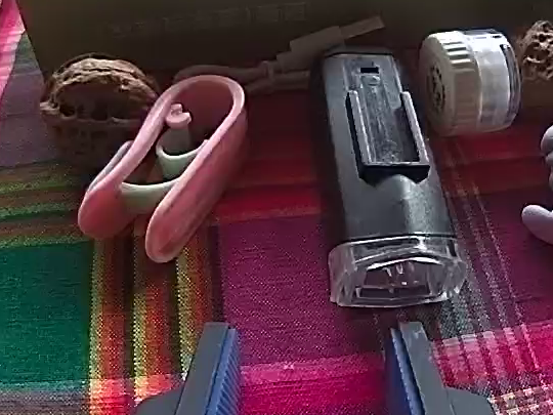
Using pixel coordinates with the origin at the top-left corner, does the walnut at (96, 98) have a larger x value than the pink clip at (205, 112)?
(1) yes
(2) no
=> (2)
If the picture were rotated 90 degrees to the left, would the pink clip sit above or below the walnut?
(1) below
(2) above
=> (2)
